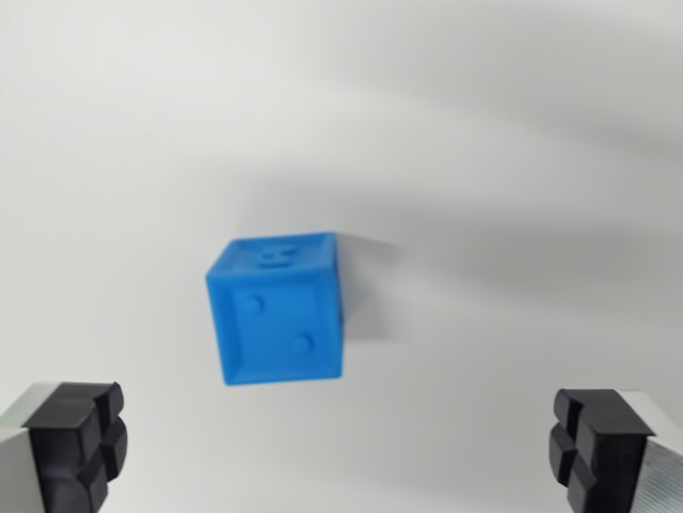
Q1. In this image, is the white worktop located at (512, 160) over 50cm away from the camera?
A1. nope

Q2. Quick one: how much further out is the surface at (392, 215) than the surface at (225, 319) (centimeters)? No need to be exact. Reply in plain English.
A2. The depth gap between the surface at (225, 319) and the farther surface at (392, 215) is 4cm.

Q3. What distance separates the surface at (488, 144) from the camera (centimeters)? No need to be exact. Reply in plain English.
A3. The surface at (488, 144) lies at roughly 26cm from the camera.

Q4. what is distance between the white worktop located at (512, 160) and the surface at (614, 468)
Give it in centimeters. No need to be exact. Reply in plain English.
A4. The real-world distance between the white worktop located at (512, 160) and the surface at (614, 468) is approximately 19cm.

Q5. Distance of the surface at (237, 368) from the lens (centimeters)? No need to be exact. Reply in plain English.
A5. In this image, the depth of the surface at (237, 368) is roughly 24cm.

